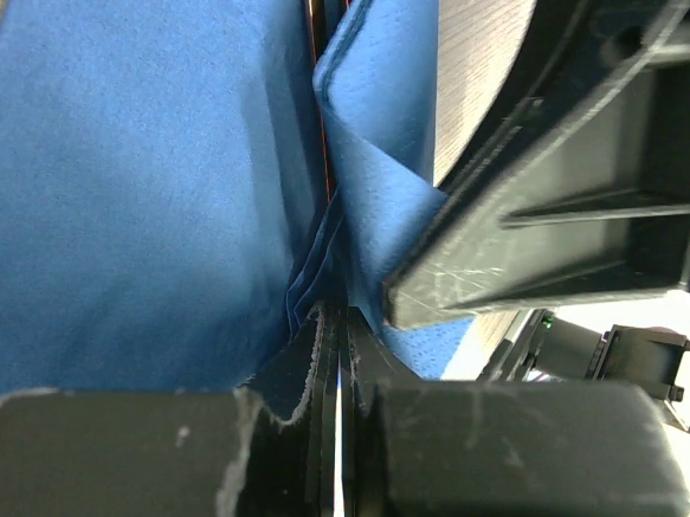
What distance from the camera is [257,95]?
0.10m

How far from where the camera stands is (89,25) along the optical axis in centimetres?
7.4

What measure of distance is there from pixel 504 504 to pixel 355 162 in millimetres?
88

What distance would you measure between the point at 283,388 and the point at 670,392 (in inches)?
17.35

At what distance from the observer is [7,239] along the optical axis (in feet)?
0.24

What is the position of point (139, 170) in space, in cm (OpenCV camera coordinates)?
(-3.9, -1.7, 8.8)

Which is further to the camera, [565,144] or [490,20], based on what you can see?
[490,20]

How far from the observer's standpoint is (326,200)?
13.7cm

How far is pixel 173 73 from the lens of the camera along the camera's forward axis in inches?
3.45

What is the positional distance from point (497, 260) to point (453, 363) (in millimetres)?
204

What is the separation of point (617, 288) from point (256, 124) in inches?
4.09

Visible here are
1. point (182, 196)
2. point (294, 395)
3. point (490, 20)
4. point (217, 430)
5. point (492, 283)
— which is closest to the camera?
point (217, 430)

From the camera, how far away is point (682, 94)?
0.363 ft

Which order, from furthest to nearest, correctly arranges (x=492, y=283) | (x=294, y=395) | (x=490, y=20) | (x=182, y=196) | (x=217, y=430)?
(x=490, y=20)
(x=492, y=283)
(x=182, y=196)
(x=294, y=395)
(x=217, y=430)

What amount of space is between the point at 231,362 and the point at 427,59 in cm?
10.2

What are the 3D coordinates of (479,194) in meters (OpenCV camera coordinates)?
(0.033, -0.016, 0.112)

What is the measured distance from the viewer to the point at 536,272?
0.413 feet

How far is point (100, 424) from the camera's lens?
3.2 centimetres

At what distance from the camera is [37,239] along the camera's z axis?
7.7cm

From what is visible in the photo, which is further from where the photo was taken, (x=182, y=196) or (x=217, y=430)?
(x=182, y=196)

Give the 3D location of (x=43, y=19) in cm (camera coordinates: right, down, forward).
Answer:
(-4.5, -3.6, 6.9)

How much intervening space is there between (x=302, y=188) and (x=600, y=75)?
3.01 inches

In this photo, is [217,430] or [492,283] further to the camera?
[492,283]
